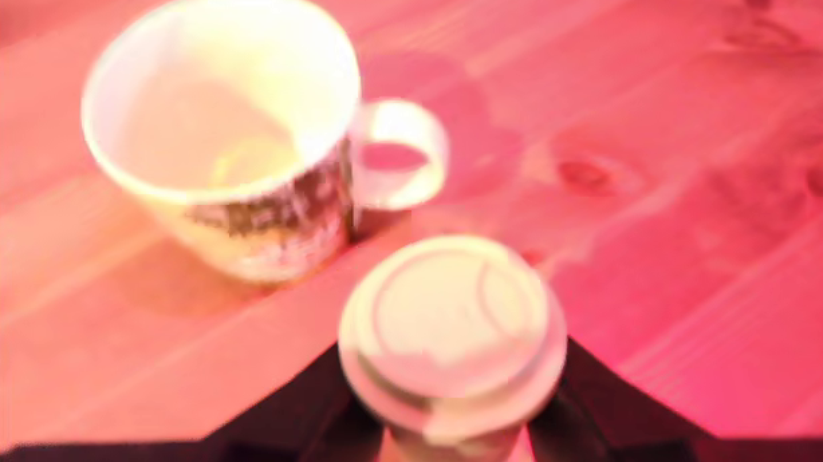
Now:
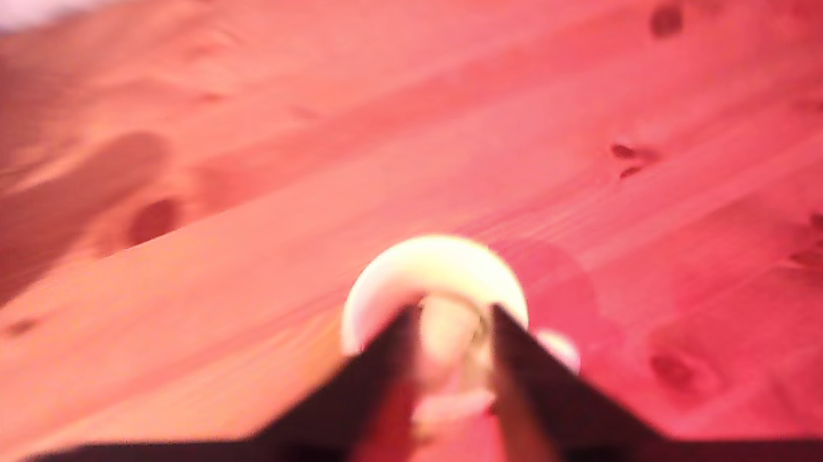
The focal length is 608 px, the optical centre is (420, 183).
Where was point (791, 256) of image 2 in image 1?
[724, 39]
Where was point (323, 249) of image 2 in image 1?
hidden
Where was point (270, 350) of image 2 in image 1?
[53, 205]
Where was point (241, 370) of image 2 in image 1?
[12, 232]
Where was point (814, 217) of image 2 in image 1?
out of view
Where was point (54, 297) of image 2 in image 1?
out of view
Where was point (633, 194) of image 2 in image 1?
out of view
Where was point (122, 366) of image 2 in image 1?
out of view
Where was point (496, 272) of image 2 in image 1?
[318, 24]
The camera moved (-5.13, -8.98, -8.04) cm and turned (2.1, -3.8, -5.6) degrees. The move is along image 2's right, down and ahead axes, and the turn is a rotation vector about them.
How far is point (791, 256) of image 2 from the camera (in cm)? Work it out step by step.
Same point in image 1: (724, 39)
Lens distortion: small
With the camera's turn undone = (724, 39) rotated by (-2.1, 3.8, 5.6) degrees = (786, 91)
Disparity in y = 91 - 256 = -165 px
Pixels from centre = 91 - 183 = -92 px
Depth = (focal length * move down - pixels from centre * move ahead) / disparity = (608 * (-8.98) - (-92) * (-8.04)) / (-165) = (-5459.84 - 739.68) / (-165) = -6199.52 / (-165) = 37.6 cm
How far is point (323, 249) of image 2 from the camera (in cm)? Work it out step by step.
Same point in image 1: hidden, so can't triangulate
Depth ≈ 37.9 cm
